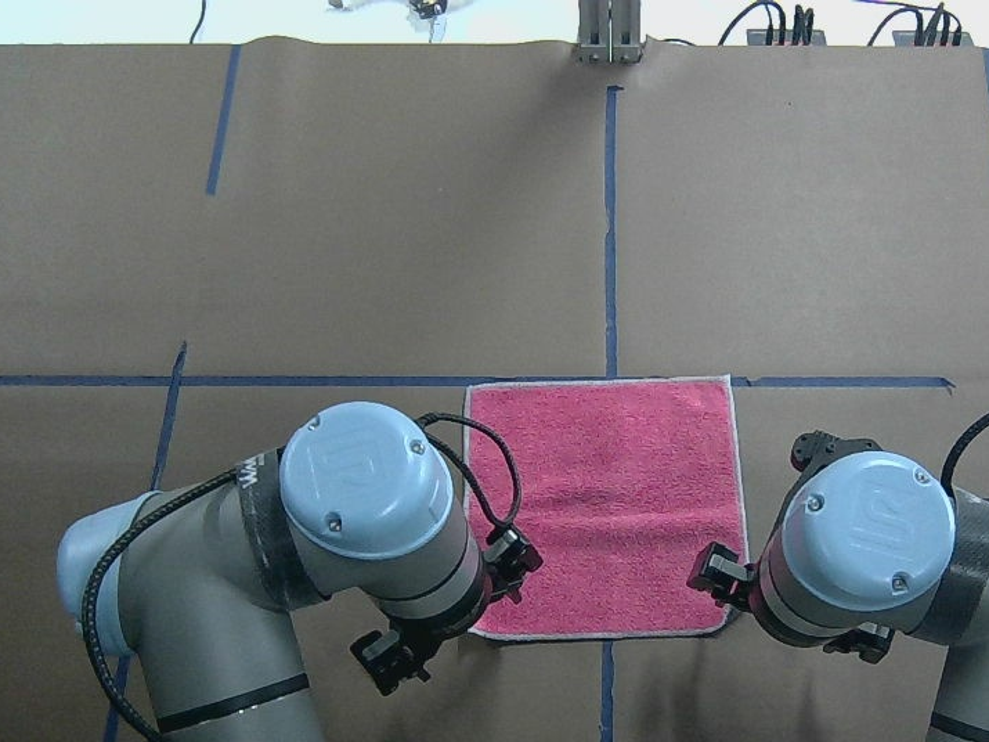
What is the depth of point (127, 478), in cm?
86.0
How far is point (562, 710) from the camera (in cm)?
79.2
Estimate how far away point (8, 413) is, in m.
0.882
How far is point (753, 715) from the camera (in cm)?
79.1
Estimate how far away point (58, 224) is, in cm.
95.1
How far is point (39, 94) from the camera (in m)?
1.013
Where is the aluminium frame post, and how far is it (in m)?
(607, 31), 0.989 m
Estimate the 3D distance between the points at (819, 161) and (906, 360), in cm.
23.8
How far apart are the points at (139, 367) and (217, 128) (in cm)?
27.7
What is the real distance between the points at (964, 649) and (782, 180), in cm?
62.7
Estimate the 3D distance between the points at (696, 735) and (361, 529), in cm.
41.3
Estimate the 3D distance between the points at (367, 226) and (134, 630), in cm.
58.3
